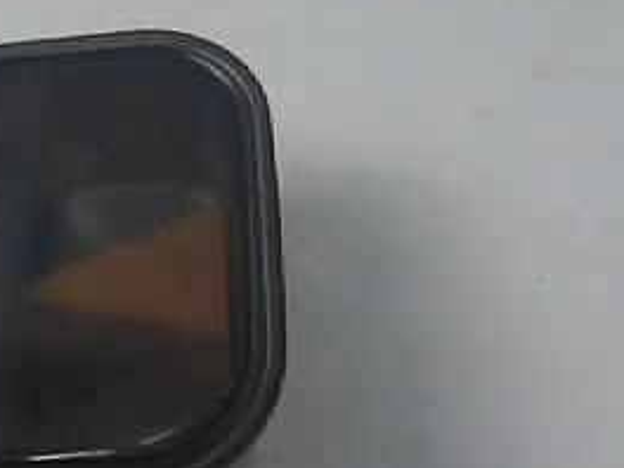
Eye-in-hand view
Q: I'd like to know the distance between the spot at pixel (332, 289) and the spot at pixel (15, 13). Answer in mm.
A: 176 mm
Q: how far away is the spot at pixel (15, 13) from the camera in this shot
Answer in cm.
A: 45.2 cm
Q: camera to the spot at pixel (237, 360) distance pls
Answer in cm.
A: 28.9 cm
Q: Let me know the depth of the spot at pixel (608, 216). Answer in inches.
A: 15.5 in
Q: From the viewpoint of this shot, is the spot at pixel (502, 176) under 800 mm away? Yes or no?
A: yes
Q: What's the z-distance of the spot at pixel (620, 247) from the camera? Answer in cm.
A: 38.7 cm
